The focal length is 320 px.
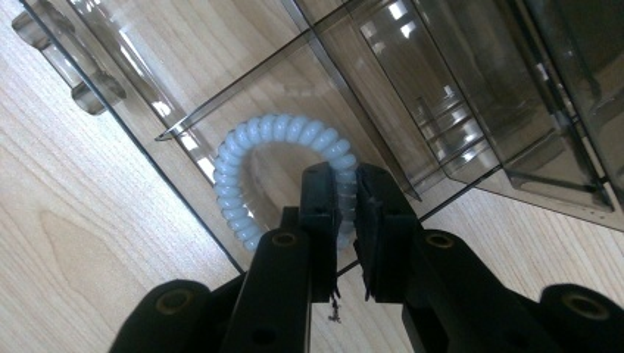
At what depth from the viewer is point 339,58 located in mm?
126

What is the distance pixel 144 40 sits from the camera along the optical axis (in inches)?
4.62

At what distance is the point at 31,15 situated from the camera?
0.296ft

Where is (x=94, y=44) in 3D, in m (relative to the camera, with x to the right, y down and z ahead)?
(-0.078, -0.047, 0.114)

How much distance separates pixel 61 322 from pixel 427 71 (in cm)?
18.4

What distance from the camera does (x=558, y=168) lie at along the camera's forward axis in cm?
7.8

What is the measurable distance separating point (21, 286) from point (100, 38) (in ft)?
0.339

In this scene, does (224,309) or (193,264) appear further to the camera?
(193,264)

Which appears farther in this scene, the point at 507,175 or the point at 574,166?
the point at 507,175

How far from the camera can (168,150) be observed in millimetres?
126

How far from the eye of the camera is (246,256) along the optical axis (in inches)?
5.38

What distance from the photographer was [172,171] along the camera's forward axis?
12.7 centimetres

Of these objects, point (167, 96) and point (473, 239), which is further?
point (473, 239)

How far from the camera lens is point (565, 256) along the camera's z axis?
154mm

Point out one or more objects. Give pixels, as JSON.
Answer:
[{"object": "smoky box", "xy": [471, 111]}, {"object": "white coil ring", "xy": [243, 158]}]

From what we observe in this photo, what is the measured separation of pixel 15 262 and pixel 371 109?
15.5cm

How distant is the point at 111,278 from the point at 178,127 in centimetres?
7.0

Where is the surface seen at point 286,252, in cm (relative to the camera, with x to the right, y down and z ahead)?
(-0.5, 1.6, 6.7)
